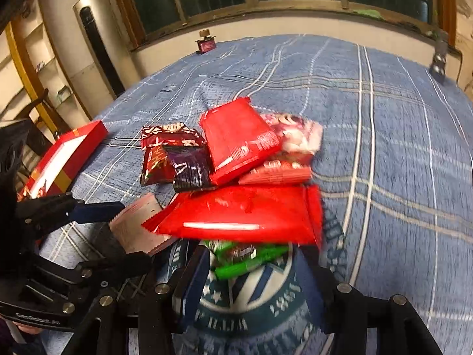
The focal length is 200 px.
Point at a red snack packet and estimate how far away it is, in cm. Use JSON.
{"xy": [244, 214], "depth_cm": 11.8}
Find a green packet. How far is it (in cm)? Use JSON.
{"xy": [236, 259], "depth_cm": 11.8}
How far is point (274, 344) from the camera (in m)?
0.094
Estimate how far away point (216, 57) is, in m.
0.383
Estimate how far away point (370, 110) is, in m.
0.181
